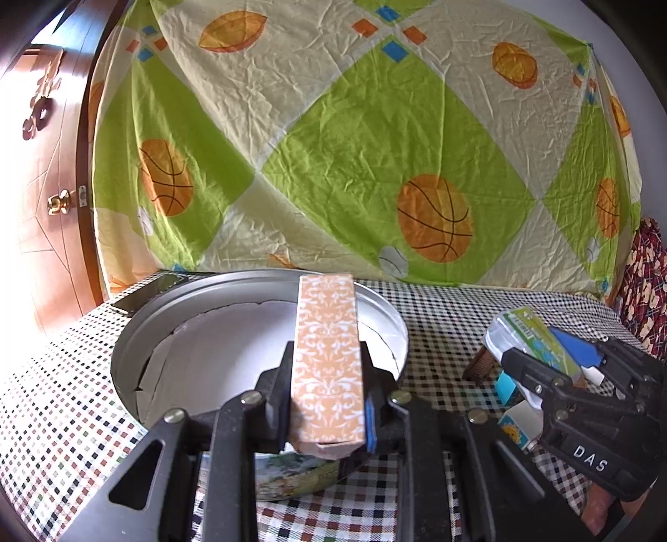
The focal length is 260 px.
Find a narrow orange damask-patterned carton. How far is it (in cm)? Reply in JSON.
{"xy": [327, 427], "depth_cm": 7.3}
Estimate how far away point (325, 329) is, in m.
0.099
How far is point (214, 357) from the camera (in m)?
0.246
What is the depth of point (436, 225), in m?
0.410
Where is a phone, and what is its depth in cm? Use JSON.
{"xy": [130, 303], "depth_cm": 33.3}
